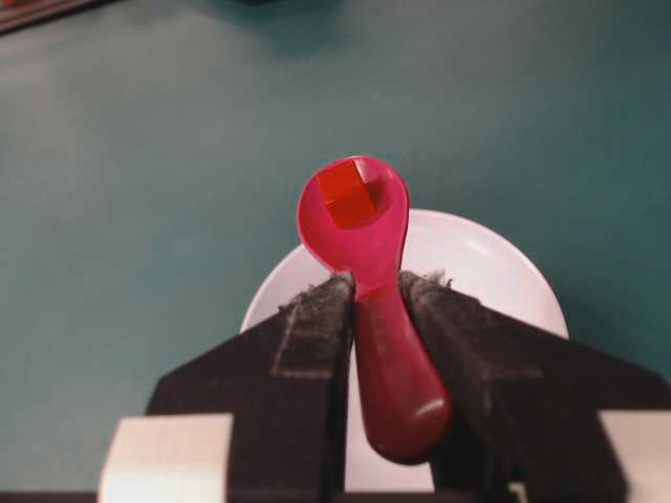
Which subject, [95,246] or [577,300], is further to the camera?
[95,246]

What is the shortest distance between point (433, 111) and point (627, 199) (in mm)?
141

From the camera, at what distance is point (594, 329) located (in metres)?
0.362

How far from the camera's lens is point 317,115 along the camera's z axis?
0.489m

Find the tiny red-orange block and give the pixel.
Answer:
[348,195]

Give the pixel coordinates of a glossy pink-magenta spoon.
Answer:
[362, 246]

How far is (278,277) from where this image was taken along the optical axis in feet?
1.155

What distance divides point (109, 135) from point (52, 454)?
9.70 inches

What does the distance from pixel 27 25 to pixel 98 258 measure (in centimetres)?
29.2

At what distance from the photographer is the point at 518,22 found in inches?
19.46

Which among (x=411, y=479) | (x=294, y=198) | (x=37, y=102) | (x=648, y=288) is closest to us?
(x=411, y=479)

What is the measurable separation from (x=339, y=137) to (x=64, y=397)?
0.245 meters

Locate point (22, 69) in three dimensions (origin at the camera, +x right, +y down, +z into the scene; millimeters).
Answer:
(-268, -166, 591)

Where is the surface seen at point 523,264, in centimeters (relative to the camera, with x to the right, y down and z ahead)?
(9.2, 0.2, 32.6)

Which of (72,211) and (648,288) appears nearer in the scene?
(648,288)

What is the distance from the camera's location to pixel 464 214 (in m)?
0.418

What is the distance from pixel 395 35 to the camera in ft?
1.689

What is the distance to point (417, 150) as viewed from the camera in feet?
1.484

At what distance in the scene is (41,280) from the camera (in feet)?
1.520
